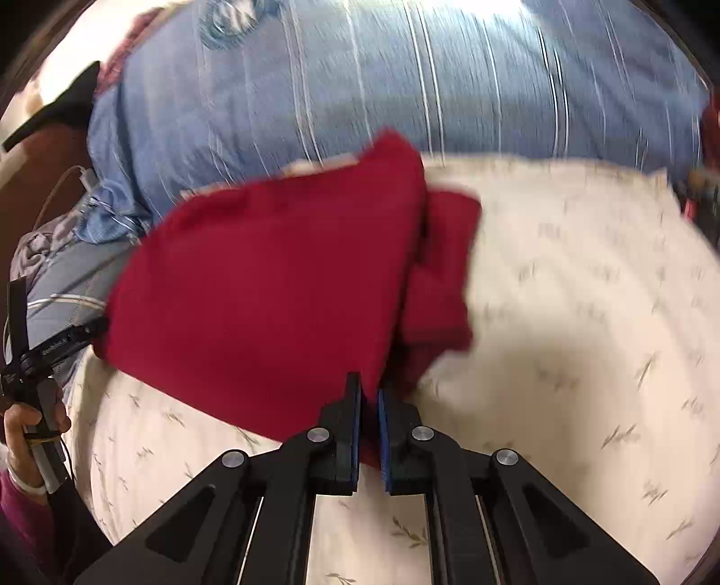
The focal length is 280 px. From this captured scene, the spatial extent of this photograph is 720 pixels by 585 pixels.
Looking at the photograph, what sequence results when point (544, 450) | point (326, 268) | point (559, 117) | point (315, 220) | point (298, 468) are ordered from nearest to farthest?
point (298, 468) → point (544, 450) → point (326, 268) → point (315, 220) → point (559, 117)

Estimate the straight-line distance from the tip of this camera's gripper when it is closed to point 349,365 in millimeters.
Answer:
13

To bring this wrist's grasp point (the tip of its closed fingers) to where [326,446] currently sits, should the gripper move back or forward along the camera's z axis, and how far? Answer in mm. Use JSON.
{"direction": "back", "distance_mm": 58}

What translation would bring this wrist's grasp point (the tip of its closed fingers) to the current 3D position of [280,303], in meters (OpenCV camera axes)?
(-0.047, -0.037, 0.017)

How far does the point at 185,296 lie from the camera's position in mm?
170

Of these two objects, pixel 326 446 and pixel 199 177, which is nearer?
pixel 326 446

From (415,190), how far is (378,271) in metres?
0.075

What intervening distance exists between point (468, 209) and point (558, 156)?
0.189 metres

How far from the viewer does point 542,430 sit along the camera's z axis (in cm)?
9.7

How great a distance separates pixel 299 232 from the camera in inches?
6.53

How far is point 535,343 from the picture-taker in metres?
0.124

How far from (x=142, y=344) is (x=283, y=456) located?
179 mm

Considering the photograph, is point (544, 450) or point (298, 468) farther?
point (544, 450)

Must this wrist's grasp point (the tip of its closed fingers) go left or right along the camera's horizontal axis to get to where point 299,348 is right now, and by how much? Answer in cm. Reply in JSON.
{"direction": "left", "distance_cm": 3.4}

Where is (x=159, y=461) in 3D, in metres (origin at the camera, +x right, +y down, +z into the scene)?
(-0.128, 0.097, 0.116)

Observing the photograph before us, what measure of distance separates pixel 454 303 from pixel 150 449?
207 millimetres

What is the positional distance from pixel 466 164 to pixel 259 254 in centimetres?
24.0

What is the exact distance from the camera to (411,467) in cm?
6.7

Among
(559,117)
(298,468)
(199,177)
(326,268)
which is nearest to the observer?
(298,468)

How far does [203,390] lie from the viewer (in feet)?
0.454

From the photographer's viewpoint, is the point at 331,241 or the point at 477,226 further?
the point at 477,226

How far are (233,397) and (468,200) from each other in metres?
0.209

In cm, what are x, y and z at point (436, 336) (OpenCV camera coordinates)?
(3.4, 1.5, 12.8)

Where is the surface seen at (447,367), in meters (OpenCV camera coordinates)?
(0.040, 0.030, 0.128)

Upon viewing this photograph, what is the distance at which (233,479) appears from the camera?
0.181 feet

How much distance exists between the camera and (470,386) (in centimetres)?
11.9

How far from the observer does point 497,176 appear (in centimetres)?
24.0
